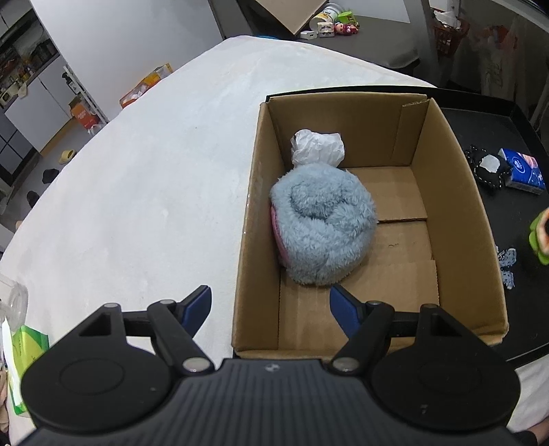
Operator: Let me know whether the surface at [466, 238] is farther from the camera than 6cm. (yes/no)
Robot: yes
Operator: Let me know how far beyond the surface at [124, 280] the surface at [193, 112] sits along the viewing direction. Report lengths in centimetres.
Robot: 14.3cm
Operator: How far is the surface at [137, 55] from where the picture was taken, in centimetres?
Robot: 105.1cm
